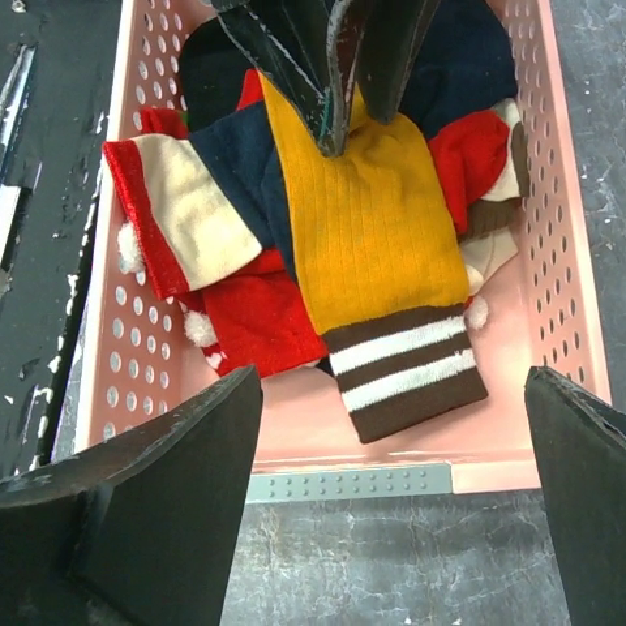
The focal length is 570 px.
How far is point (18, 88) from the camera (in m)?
0.357
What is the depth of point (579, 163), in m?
0.345
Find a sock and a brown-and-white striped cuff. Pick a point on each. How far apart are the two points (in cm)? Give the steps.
Sock: pixel (384, 299), depth ~ 27.4 cm
Brown-and-white striped cuff: pixel (399, 355), depth ~ 28.4 cm
Gap in the image plane ~ 2.9 cm
Depth gap = 28.4 - 27.4 = 1.0 cm
Distance = sqrt(gap in the image plane**2 + depth gap**2) = sqrt(2.9**2 + 1.0**2) = 3.1 cm
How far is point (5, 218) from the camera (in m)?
0.334
